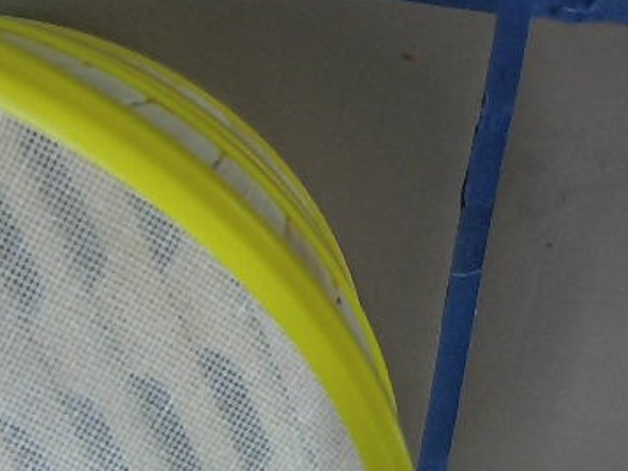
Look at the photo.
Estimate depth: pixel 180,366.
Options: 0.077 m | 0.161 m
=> 0.161 m
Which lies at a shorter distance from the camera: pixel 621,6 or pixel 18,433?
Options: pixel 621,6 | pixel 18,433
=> pixel 18,433
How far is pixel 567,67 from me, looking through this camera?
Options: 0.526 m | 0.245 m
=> 0.245 m
